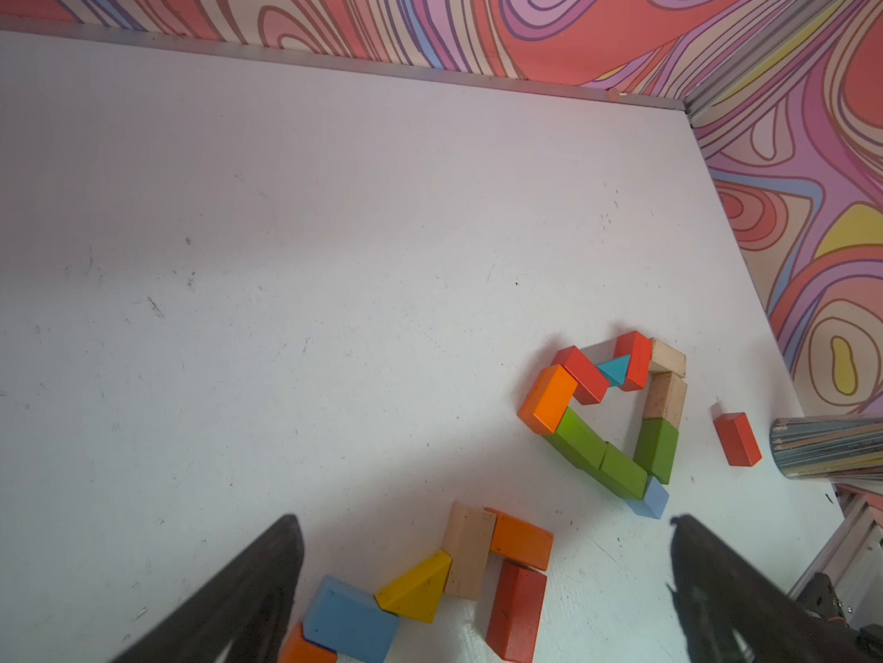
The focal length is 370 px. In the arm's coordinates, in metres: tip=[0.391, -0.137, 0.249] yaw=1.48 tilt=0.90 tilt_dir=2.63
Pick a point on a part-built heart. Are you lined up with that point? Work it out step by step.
Part-built heart: pixel (580, 443)
Going straight down, the gripper lands at: (346, 485)
Error right in the image ≈ 0.214 m
Error up in the image ≈ 0.032 m
Image right, in the arm's axes = (cos(yaw), sin(yaw)) = (cos(1.48), sin(1.48)) = (0.091, 0.996)
Image up, in the arm's axes = (-sin(yaw), cos(yaw)) = (-0.996, 0.091)
Move = error right * image right + error up * image up = 0.214 * (0.091, 0.996) + 0.032 * (-0.996, 0.091) = (-0.012, 0.216) m
New position = tip + move = (0.391, -0.137) + (-0.012, 0.216) = (0.379, 0.079) m
Length of the move = sqrt((-0.012)^2 + 0.216^2) = 0.216 m
Lined up (within 0.02 m)? 0.216 >= 0.02, so no
